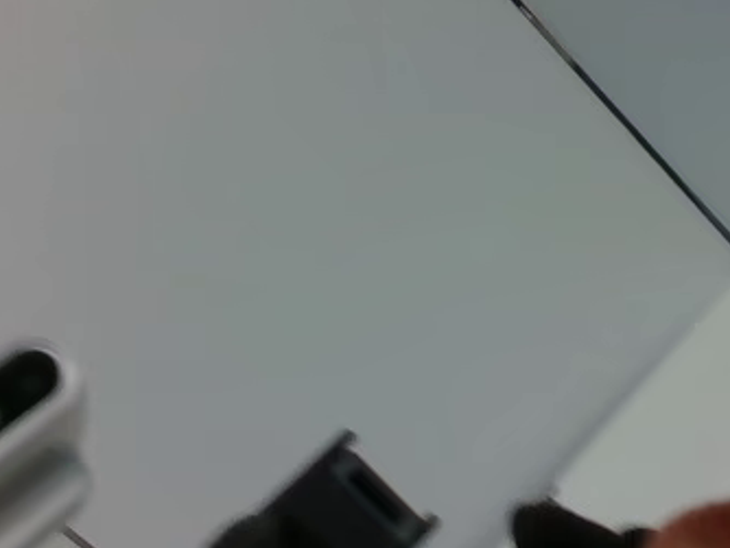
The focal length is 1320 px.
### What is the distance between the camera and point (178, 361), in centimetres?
About 78.1 cm.

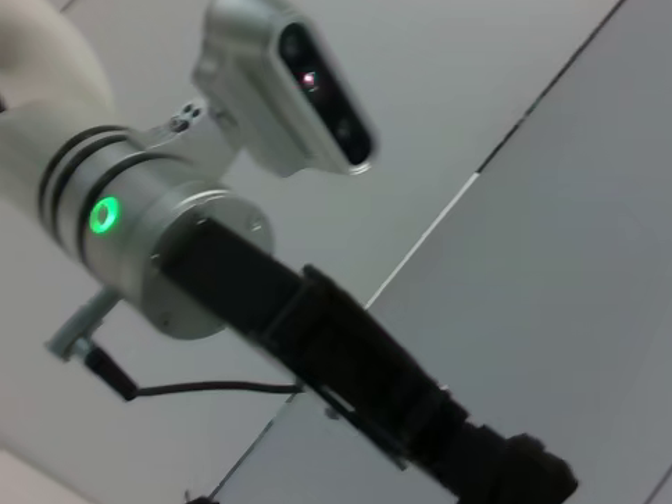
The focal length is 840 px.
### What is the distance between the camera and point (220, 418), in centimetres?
About 85.2 cm.

